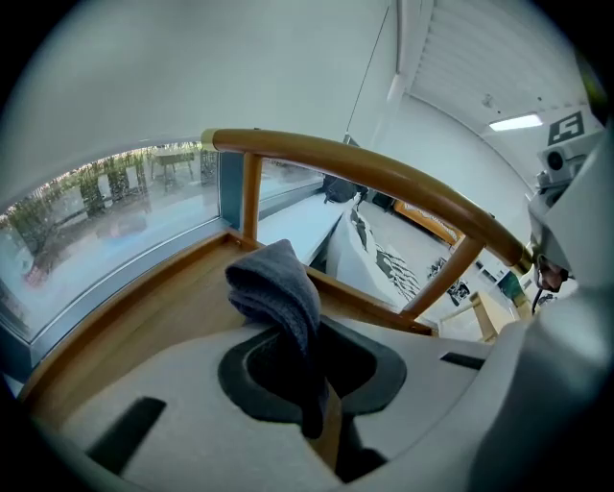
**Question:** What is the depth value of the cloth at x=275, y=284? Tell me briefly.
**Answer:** Close to 9.1 cm.

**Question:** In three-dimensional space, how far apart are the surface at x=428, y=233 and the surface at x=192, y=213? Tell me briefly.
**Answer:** Approximately 401.8 cm.

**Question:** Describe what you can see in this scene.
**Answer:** A gripper in the foreground is at a dark, folded piece of fabric, above a wooden surface with a rounded wooden rail. A window on the left looks outside, and behind the rail there is a white room with a black-and-white patterned item and some wooden furniture. Part of a white robot or machine is visible on the right.

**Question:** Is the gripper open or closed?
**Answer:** It looks closed on the item between its dark jaws, though the tips are partly hidden.

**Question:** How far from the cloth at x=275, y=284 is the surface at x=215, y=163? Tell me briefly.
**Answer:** Around 55.6 cm, point to point.

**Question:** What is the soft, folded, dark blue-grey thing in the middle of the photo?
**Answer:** It is a folded cloth, perhaps a small towel.

